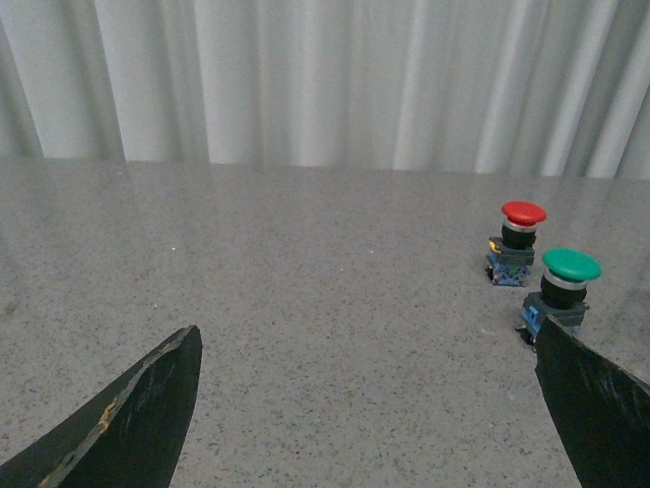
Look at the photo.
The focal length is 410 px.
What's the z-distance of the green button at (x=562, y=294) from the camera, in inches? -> 11.3 inches
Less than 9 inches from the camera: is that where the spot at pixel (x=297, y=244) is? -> no
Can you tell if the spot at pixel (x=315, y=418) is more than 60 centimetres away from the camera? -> no
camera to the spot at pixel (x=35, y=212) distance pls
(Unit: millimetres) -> 507 millimetres
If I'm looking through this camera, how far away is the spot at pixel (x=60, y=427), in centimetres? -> 6.6 centimetres
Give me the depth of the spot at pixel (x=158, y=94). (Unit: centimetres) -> 65.9 centimetres
